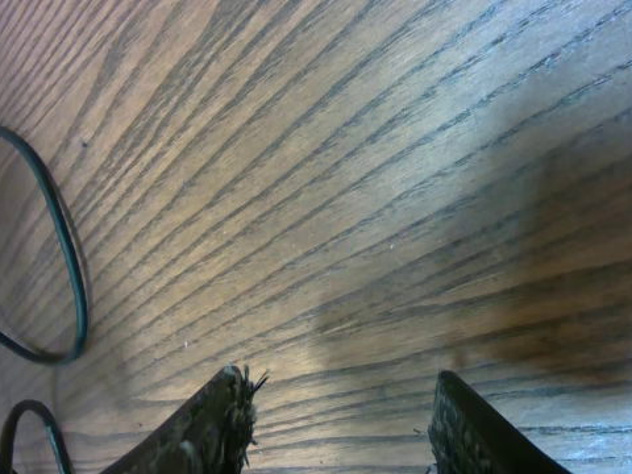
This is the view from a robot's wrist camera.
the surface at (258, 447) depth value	6.0in
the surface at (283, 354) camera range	5.4in
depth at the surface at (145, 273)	6.6in
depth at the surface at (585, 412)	3.7in
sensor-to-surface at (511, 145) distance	3.6in
